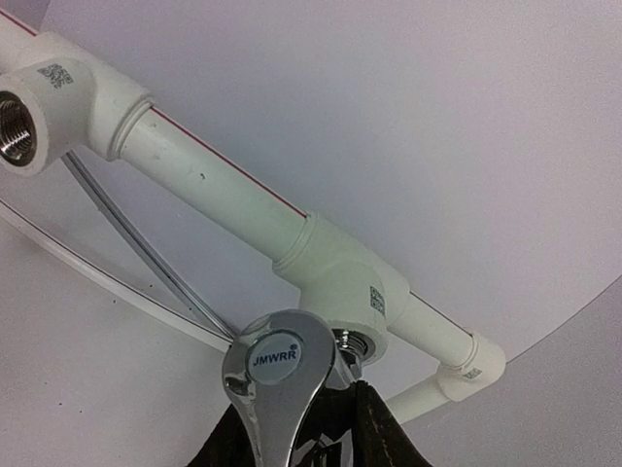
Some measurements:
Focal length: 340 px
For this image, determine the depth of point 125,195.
Close to 57.1 cm.
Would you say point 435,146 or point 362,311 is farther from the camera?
Point 435,146, I'd say.
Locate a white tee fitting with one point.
340,287
